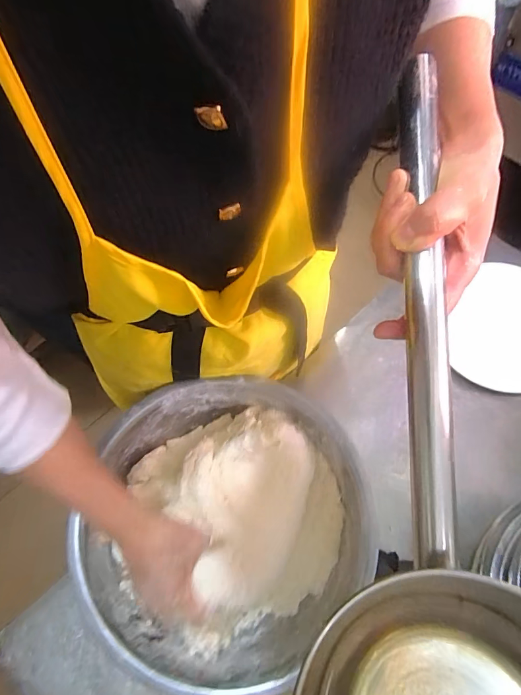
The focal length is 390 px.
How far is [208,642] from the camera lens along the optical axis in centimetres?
40.9

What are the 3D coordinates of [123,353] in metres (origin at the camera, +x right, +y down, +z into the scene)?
(-0.148, 0.007, 0.423)

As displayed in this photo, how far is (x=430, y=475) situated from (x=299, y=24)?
24.0cm

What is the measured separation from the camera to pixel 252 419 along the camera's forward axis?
1.652 feet

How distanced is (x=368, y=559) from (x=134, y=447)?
31.6cm

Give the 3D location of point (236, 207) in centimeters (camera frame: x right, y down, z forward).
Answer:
(-1.5, -8.5, 25.0)

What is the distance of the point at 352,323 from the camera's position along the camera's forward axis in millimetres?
666

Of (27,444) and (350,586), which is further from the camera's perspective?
(350,586)

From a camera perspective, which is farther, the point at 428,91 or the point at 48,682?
the point at 48,682

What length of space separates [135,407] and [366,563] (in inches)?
12.65

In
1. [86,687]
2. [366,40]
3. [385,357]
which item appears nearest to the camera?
[366,40]

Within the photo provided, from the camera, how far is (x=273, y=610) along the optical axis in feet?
1.537

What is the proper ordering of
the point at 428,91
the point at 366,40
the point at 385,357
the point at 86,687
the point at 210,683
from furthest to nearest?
the point at 385,357 → the point at 86,687 → the point at 210,683 → the point at 428,91 → the point at 366,40

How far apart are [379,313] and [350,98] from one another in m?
0.459

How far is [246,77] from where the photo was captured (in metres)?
0.189

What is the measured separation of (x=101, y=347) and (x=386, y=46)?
35.8 cm

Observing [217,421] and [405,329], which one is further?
[217,421]

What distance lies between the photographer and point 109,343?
0.417m

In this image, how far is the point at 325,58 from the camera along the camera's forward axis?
21.4cm

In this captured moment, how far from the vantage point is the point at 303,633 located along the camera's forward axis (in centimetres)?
41.7

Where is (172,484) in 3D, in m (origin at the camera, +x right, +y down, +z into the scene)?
(-0.118, 0.185, 0.513)

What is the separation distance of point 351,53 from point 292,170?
0.062 m

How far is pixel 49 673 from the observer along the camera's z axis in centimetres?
44.7
